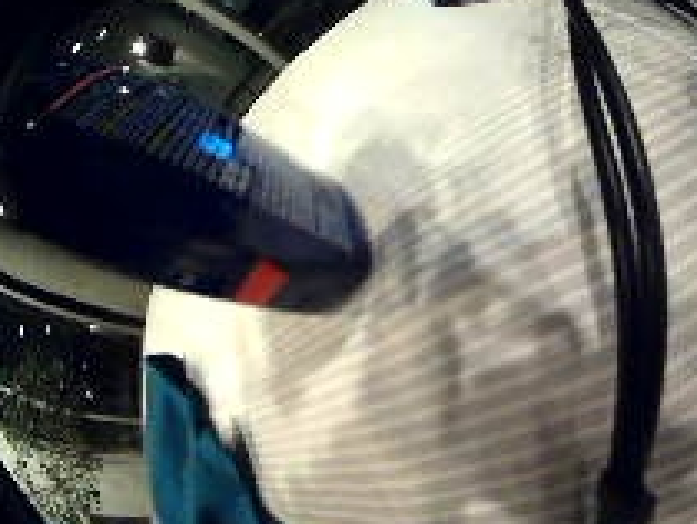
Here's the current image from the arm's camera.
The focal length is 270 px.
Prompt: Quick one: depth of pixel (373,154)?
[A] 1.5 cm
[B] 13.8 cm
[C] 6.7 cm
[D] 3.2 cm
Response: B

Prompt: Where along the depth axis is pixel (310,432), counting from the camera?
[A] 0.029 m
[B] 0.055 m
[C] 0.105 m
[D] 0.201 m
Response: C

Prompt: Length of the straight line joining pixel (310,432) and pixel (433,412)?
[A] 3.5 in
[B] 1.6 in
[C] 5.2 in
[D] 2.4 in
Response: D

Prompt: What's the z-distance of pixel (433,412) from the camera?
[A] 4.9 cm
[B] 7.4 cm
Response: B

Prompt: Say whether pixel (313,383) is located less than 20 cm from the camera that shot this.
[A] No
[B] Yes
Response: B

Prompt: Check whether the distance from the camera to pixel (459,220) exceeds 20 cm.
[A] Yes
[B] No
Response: B

